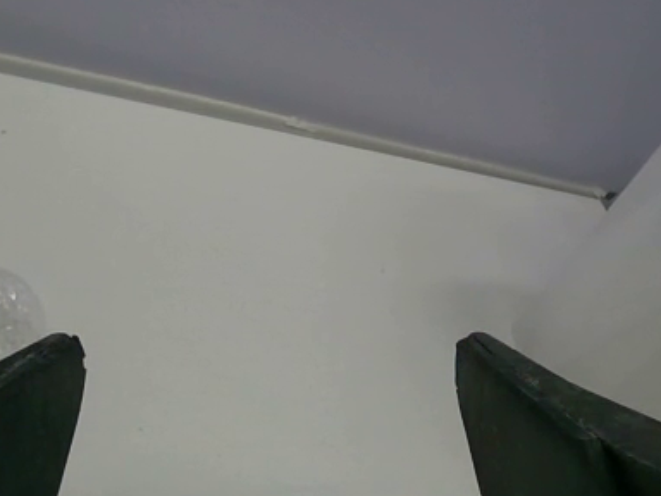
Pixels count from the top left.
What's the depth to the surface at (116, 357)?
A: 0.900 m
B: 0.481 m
B
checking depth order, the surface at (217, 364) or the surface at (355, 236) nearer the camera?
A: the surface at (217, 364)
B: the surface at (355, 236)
A
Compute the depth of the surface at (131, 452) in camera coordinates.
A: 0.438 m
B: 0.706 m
A
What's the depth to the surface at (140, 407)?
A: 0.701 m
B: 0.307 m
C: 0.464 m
C
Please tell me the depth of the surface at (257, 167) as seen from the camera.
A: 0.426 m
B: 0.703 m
B
